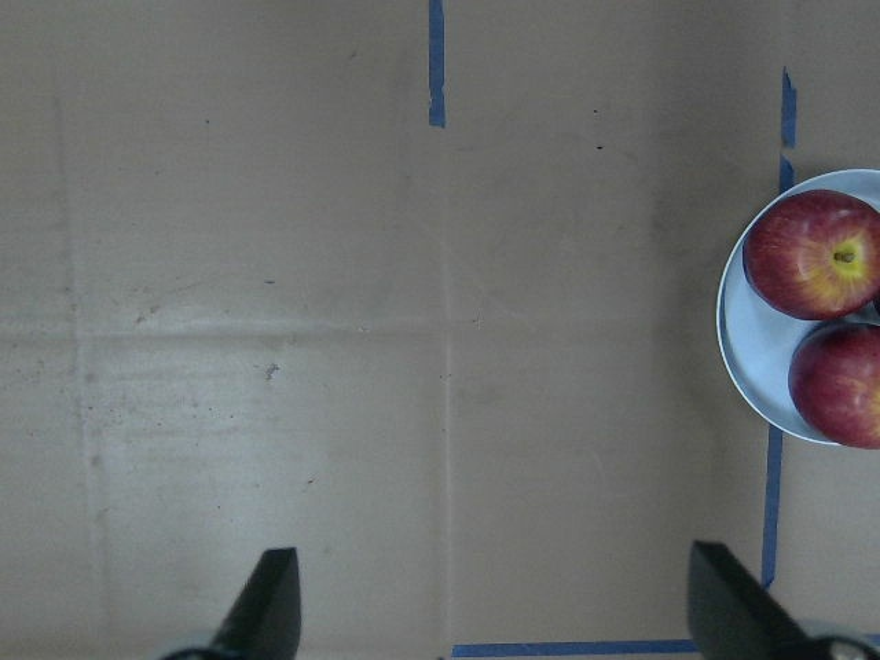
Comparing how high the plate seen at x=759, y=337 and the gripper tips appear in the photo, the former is higher.
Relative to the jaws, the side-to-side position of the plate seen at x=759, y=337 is 20 cm right.
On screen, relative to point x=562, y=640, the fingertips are higher.
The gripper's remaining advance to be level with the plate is 28 cm.
